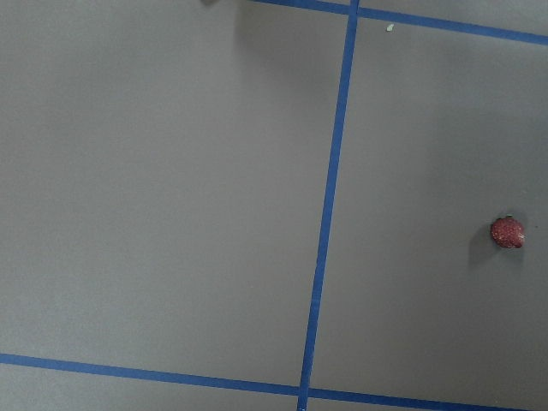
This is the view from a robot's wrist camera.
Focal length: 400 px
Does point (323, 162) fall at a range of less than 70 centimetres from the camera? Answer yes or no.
yes

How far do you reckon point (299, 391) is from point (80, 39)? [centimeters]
about 42.0 centimetres

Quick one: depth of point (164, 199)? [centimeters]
about 40.3 centimetres

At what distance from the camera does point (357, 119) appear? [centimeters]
about 40.9 centimetres

